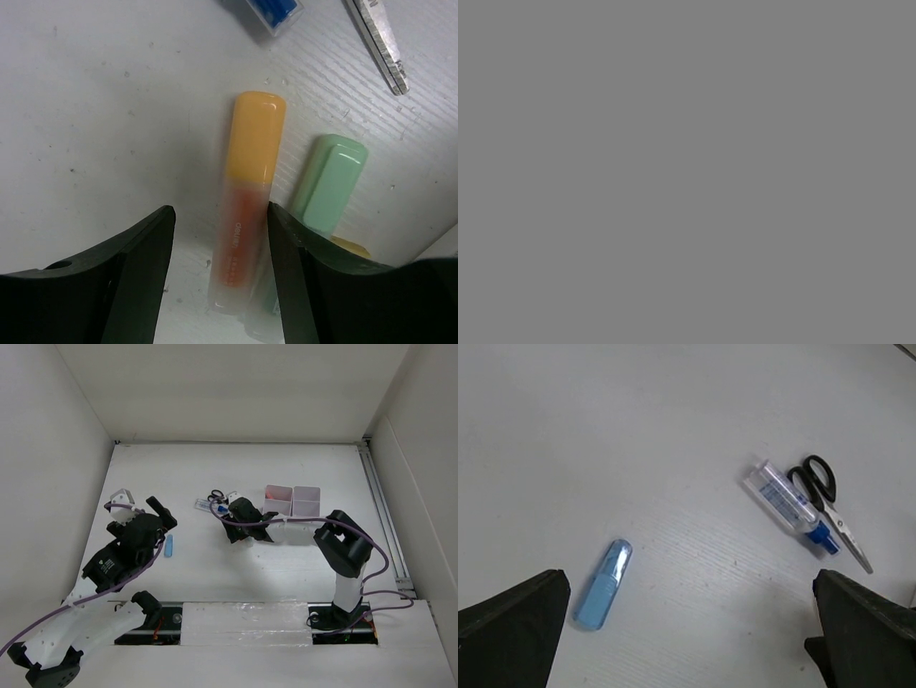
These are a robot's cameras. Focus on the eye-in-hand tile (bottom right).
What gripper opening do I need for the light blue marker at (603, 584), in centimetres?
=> 2.3 centimetres.
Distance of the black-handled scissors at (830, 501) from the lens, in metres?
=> 0.491 metres.
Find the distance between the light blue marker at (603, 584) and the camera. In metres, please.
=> 0.366 metres.
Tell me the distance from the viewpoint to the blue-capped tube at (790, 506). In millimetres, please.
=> 447 millimetres.
